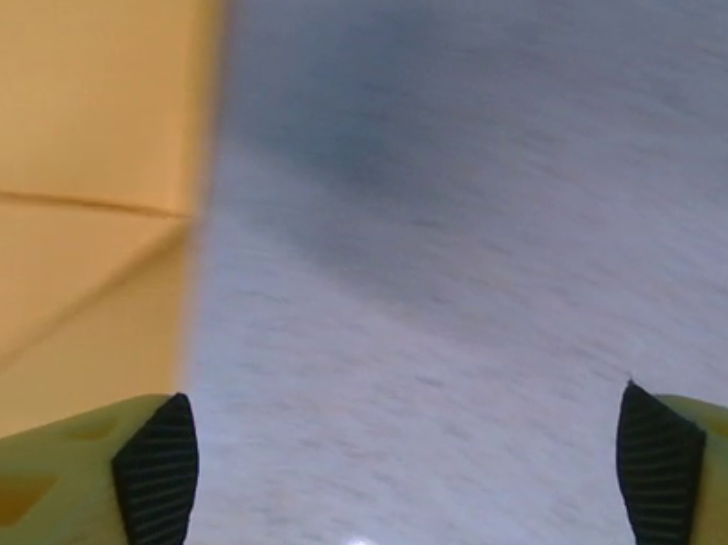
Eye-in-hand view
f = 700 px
Distance from the end of the fingers to the paper @ 24,4, please. Use centimetres.

14.2 cm.

